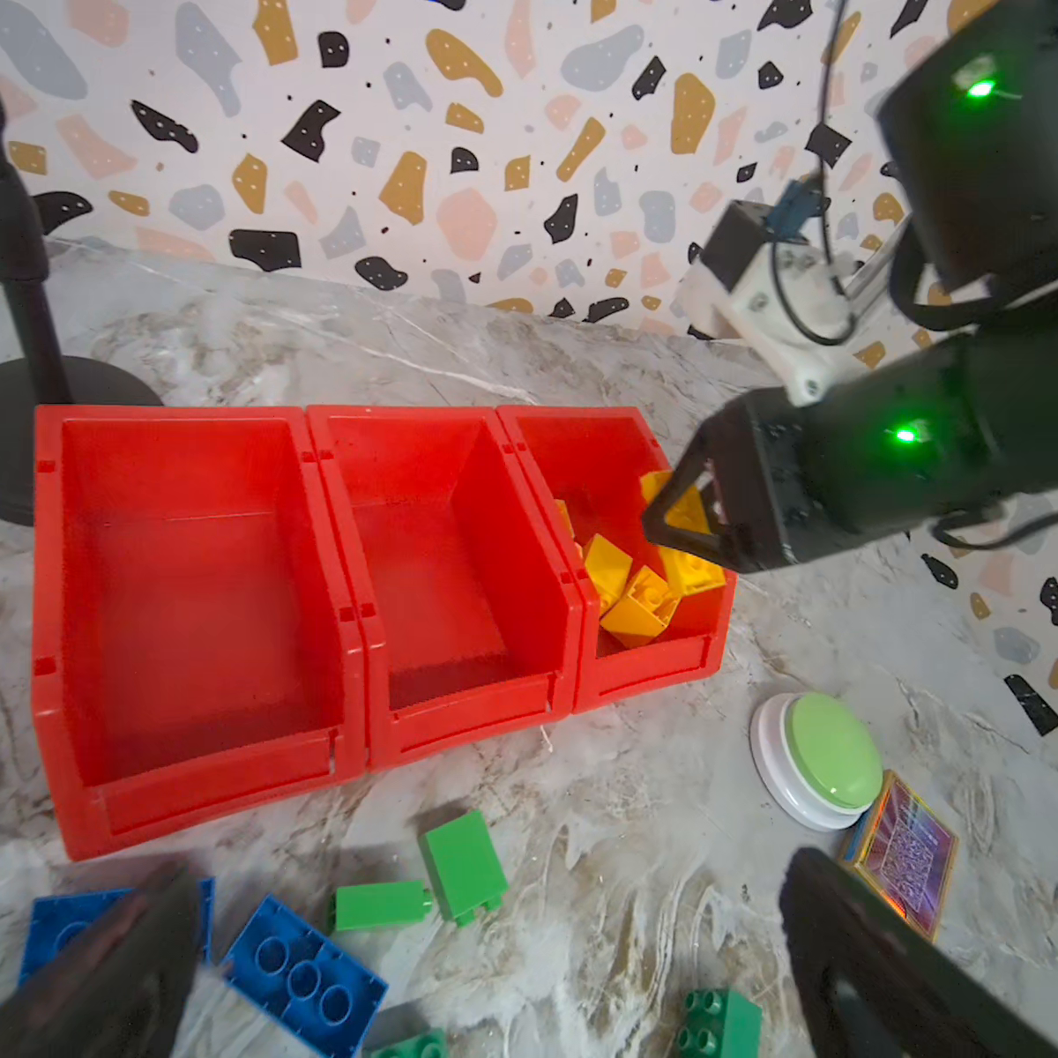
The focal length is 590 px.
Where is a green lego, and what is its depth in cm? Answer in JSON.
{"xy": [466, 872], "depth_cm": 29.1}
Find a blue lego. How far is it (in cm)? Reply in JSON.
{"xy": [290, 972], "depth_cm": 24.3}
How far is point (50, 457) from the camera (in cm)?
26.1
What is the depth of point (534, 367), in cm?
55.6
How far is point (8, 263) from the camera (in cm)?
25.4
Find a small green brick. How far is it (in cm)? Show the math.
Position in the image: (725, 1019)
Edge pixels: (684, 1024), (761, 1024)
Size in pixels = 761 - 684 = 77 px
True size: about 3.6 cm
Distance from the camera = focal length * true size / size in pixels = 590 * 3.6 / 77 = 27.6 cm
